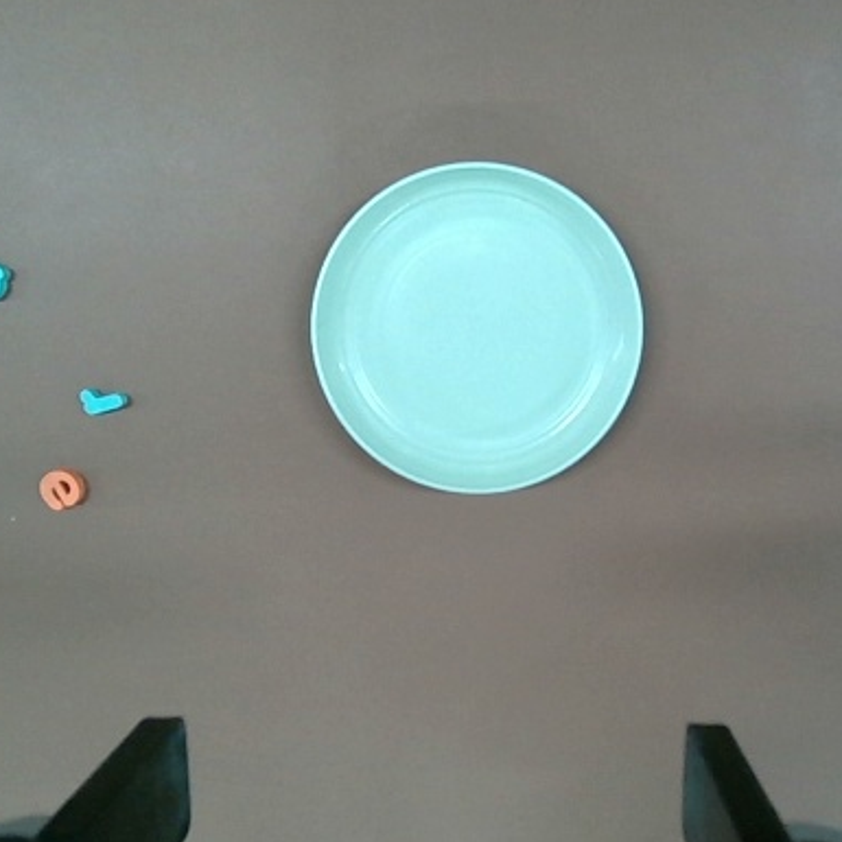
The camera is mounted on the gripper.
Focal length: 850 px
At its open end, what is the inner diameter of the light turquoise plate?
Roughly 18.7 cm.

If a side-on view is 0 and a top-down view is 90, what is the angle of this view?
Roughly 78°.

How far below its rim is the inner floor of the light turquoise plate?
Roughly 2.0 cm.

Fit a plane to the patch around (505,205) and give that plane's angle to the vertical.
Roughly 67°.

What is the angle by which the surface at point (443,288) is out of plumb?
Roughly 88°.

